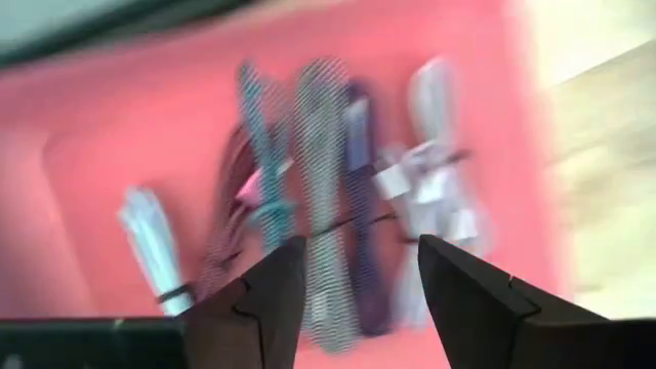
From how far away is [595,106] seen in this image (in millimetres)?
200

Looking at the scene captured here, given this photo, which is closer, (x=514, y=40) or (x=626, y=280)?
(x=514, y=40)

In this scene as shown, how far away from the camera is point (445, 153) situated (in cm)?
19.0

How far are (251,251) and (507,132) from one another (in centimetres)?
16.7

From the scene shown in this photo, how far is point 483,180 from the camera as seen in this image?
0.660ft

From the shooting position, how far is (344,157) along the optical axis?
0.18 m

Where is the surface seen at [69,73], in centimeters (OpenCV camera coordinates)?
(-14.1, -6.2, 17.7)

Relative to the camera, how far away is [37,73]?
176mm

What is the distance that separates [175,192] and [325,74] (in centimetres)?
10.8

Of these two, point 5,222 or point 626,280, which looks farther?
point 626,280

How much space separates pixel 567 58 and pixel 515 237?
0.365ft

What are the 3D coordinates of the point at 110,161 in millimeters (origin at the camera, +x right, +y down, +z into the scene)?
(-125, -15, 186)

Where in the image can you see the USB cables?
(328, 205)

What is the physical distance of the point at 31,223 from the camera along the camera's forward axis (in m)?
0.18

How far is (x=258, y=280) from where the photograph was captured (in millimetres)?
73

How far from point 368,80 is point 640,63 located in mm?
166

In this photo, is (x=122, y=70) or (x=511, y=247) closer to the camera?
(x=122, y=70)

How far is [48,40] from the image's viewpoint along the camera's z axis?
17.5cm
